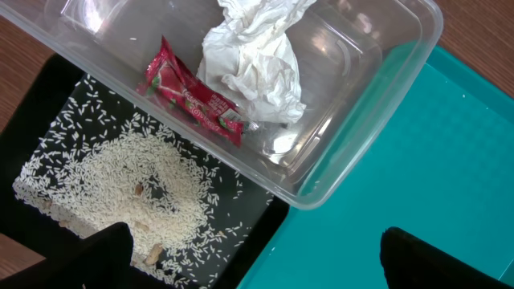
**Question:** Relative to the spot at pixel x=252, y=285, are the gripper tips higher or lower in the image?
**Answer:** Higher.

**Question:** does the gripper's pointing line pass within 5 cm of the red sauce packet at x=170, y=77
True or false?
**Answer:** False.

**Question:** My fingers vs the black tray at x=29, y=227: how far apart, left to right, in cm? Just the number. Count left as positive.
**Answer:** 25.3

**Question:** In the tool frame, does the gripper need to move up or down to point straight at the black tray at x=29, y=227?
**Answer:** down

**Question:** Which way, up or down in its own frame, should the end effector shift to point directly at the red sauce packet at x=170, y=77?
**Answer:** up

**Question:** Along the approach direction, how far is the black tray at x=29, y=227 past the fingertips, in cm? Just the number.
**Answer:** 14.5

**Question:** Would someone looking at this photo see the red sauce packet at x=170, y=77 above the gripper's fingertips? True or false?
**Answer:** True.

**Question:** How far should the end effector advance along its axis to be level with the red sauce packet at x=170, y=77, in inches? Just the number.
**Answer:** 7.2

